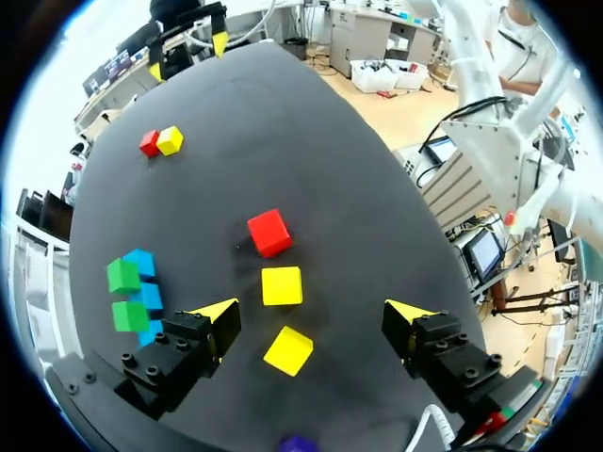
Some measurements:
The camera sees the point at column 274, row 150 at a depth of 9.3 inches.
As for the point at column 419, row 210 and the point at column 334, row 295, the farther away is the point at column 419, row 210.
In camera coordinates, the point at column 446, row 92 has a depth of 62.4 inches.
In camera coordinates, the point at column 351, row 396 has a depth of 5.7 inches.
The camera is separated from the point at column 368, row 251 by 7.6 inches.
The estimated distance from the point at column 207, row 243 to the point at column 274, row 150 is 5.5 inches.
